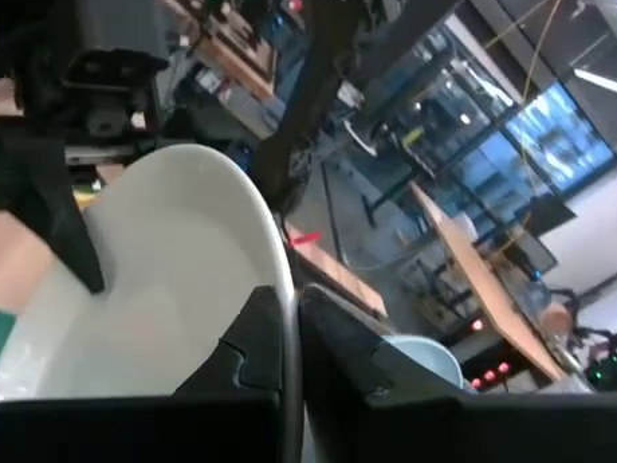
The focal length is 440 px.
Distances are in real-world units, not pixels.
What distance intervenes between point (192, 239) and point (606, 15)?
498.7cm

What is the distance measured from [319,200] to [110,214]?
369.8 centimetres

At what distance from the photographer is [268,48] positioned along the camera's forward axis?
234.3cm

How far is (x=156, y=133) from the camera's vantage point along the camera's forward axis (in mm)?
270

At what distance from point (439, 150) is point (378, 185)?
25.21 inches

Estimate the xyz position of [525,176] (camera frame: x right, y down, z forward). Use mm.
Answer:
(1997, -512, 4289)

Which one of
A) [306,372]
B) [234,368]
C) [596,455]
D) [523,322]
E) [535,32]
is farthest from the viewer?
[535,32]

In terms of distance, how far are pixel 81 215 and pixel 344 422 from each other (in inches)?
6.83

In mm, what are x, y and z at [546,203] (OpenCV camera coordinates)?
(2050, -244, 4020)

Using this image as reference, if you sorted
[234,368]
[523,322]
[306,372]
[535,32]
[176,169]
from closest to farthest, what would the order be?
[234,368]
[306,372]
[176,169]
[523,322]
[535,32]

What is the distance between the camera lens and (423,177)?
4378 mm

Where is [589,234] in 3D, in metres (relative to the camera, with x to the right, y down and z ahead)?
(2.504, 0.025, 4.188)

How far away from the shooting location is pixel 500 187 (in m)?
4.337

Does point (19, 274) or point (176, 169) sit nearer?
point (176, 169)

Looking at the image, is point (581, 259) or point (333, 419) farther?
point (581, 259)

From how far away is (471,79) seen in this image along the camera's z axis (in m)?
4.128

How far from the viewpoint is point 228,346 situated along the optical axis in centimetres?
7.2

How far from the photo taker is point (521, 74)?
4.214 meters

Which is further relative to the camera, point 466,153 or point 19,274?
point 466,153

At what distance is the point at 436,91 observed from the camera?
415.7 centimetres

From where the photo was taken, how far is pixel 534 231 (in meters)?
4.100

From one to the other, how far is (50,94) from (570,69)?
4825 millimetres

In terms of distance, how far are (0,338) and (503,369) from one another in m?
3.343
